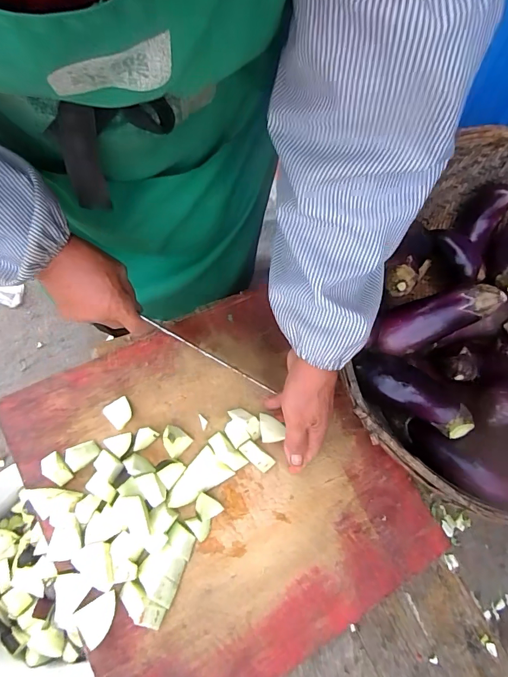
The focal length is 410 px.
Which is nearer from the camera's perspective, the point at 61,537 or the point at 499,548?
the point at 61,537

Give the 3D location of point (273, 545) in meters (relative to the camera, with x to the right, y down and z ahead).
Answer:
(0.022, 0.233, 0.449)

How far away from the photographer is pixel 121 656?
387 millimetres

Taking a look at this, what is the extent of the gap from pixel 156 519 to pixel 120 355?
0.208 meters

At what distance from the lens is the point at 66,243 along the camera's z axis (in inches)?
15.34

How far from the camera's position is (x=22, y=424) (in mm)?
461

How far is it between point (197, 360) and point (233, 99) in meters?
0.292

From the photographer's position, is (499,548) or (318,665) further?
(499,548)

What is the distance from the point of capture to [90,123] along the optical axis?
334mm

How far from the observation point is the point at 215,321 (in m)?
0.554

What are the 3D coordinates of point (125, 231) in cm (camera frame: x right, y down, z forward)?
(-15.2, -12.4, 48.0)

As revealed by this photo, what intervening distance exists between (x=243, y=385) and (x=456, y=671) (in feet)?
1.351

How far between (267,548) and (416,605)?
0.199m

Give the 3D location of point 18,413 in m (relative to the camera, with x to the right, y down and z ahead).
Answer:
(-0.275, 0.089, 0.466)

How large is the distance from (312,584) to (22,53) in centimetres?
50.7

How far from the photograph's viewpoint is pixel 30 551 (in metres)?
0.617

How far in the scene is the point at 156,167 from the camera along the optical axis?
43.8 cm

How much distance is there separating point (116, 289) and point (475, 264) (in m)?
0.468

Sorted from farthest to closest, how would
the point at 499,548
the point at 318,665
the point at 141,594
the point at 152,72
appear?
the point at 499,548
the point at 318,665
the point at 141,594
the point at 152,72

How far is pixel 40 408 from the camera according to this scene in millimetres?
471

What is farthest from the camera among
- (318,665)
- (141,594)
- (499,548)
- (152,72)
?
(499,548)

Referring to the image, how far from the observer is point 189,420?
487 millimetres

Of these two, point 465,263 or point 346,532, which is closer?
point 346,532
